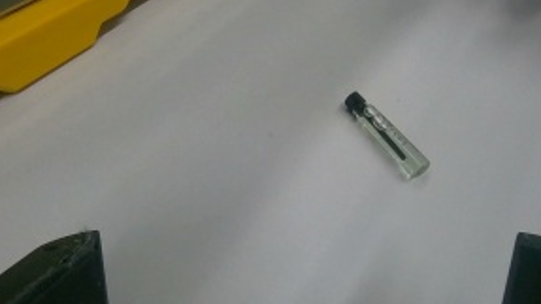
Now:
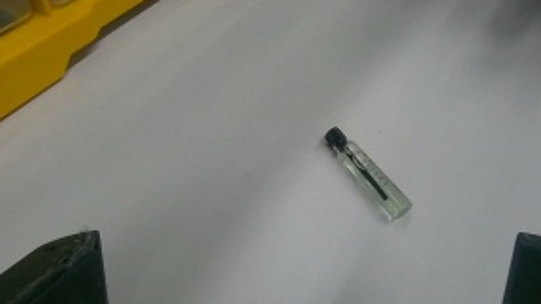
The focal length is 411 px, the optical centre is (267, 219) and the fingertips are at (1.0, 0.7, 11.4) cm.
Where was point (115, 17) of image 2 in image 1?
out of view
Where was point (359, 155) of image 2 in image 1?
[378, 117]
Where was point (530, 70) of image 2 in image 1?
out of view
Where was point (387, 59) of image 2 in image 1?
[405, 33]
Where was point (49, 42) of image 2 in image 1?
[83, 8]
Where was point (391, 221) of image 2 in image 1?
[409, 180]
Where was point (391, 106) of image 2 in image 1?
[408, 75]
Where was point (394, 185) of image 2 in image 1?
[412, 145]
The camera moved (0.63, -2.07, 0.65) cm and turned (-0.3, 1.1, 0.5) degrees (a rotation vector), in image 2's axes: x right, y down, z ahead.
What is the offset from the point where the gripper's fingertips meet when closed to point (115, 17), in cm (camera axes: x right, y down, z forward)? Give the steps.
Match in image 1: out of view, so can't triangulate
Estimated depth ≈ 22.4 cm
Right of the camera = (x − centre x) × depth ÷ focal length = (115 − 267) × 22.4 ÷ 411 = -8.3 cm
Down from the camera = (y − centre y) × depth ÷ focal length = (17 − 219) × 22.4 ÷ 411 = -11.0 cm
Offset = (right, down, depth) − fingertips = (-8.3, -11.0, 22.4) − (1.0, 0.7, 11.4) = (-9.3, -11.7, 11.0) cm
Between the fingers? no
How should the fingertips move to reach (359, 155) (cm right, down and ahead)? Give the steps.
Match in image 1: (378, 117)
Lens distortion: small
Corrected for the turn = (378, 117) rotated by (0.3, -1.1, -0.5) degrees = (369, 114)
Disparity in y = 114 − 155 = -41 px
Pixels from centre = 114 − 219 = -105 px
Depth = (focal length × move down − pixels from centre × move ahead) ÷ disparity = (411 × (-2.07) − (-105) × 0.65) ÷ (-41) = (-850.77 − (-68.25)) ÷ (-41) = -782.52 ÷ (-41) = 19.1 cm
Right of the camera = (x − centre x) × depth ÷ focal length = (359 − 267) × 19.1 ÷ 411 = 4.3 cm
Down from the camera = (y − centre y) × depth ÷ focal length = (155 − 219) × 19.1 ÷ 411 = -3.0 cm
Offset = (right, down, depth) − fingertips = (4.3, -3.0, 19.1) − (1.0, 0.7, 11.4) = (3.3, -3.7, 7.7) cm
Between the fingers? no
